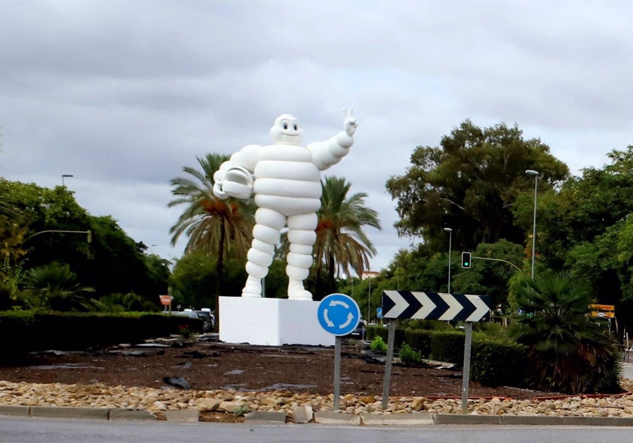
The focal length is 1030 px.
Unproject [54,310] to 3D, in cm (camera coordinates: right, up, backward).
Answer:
(-863, -293, -3400)

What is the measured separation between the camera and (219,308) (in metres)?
34.7

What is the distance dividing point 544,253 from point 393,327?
42.6m

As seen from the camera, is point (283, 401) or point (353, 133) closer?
point (283, 401)

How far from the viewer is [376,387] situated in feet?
61.0

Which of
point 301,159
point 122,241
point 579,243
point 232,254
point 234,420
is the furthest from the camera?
point 122,241

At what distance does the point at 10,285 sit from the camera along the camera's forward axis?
25.8m

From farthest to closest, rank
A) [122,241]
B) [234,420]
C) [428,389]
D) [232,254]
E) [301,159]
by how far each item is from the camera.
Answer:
[122,241]
[232,254]
[301,159]
[428,389]
[234,420]

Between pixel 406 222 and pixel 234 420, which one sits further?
pixel 406 222

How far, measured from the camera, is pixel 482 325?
31.2 m

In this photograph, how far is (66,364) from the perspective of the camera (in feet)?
75.0

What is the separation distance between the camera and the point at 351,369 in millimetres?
23359

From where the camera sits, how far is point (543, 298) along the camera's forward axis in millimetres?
20703

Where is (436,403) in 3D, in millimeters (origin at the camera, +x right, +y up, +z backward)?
(1819, -2763, -15648)

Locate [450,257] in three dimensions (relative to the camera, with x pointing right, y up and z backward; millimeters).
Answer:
(9755, -2626, -75000)

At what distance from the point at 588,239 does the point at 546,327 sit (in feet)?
114

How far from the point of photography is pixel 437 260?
78.4 metres

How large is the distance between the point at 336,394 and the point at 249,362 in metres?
10.0

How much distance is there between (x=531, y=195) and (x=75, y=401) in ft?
159

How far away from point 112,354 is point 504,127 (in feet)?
166

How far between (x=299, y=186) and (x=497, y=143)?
142ft

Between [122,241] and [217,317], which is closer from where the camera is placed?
[217,317]

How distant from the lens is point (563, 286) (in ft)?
68.1
